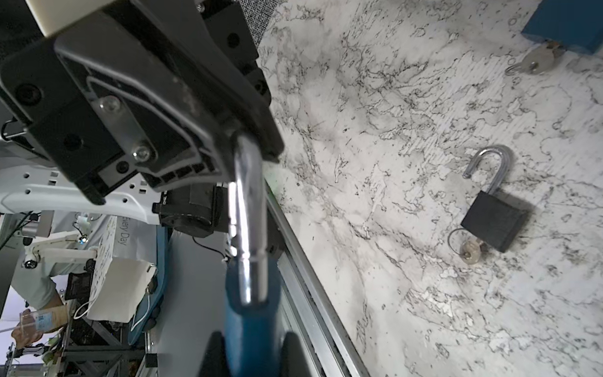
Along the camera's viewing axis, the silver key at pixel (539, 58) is 9.4 inches out.
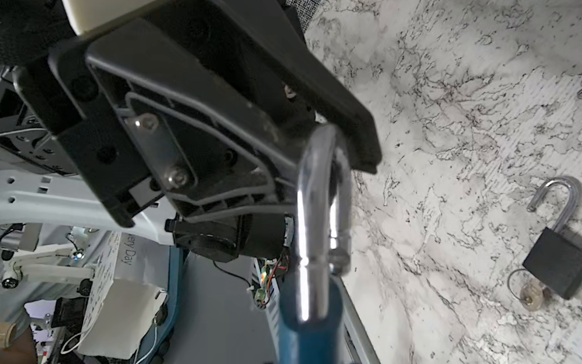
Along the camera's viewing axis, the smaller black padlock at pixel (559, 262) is 8.7 inches out.
